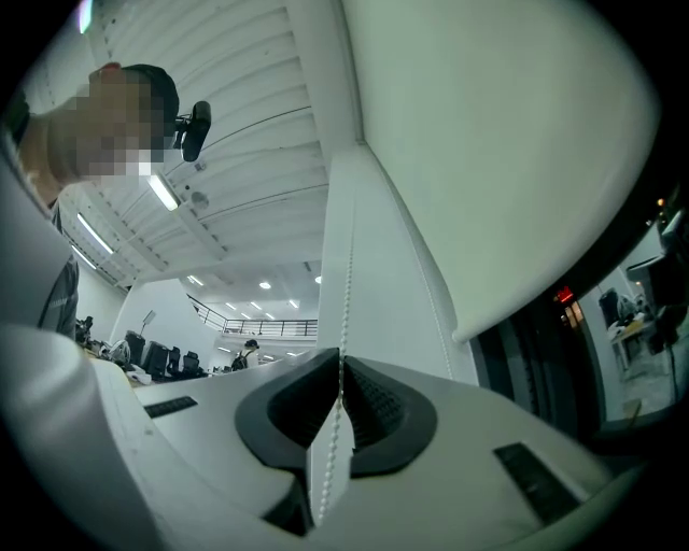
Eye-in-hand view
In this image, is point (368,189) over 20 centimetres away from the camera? Yes
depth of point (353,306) I'd say 27.1 centimetres.
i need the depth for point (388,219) Maybe 38.7 centimetres.
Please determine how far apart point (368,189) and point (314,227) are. I get 137.3 centimetres.
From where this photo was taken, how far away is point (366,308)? Maybe 26.5 centimetres.
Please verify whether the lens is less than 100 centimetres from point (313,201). No
